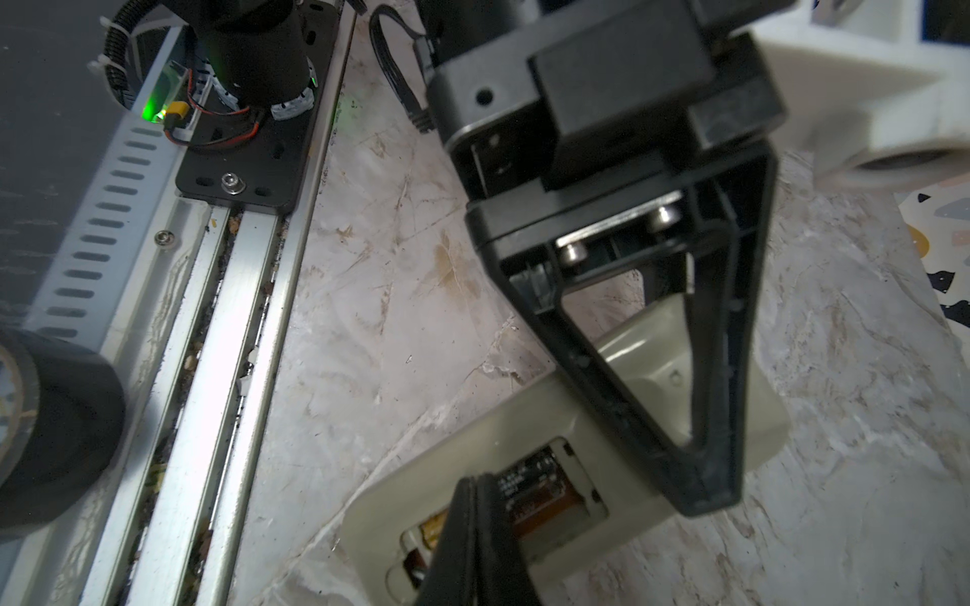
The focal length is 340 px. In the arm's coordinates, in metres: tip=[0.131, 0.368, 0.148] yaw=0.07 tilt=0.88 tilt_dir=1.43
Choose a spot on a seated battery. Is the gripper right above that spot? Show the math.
Seated battery: pixel (536, 490)
Spot straight below the gripper: (421, 467)
Gap right in the picture ≈ 0.019 m
Gap up in the picture ≈ 0.000 m
Picture right, in the arm's axes = (cos(yaw), sin(yaw)) = (cos(0.07), sin(0.07)) = (0.998, 0.070)
Picture up, in the arm's axes = (-sin(yaw), cos(yaw)) = (-0.070, 0.998)
Move = gap right × picture right + gap up × picture up = 0.019 × (0.998, 0.070) + 0.000 × (-0.070, 0.998) = (0.019, 0.001) m
Target = tip + move = (0.131, 0.368) + (0.019, 0.001) = (0.150, 0.369) m
Length of the move = √(0.019² + 0.001²) = 0.019 m
Lined up (within 0.02 m)? 0.019 < 0.02, so yes
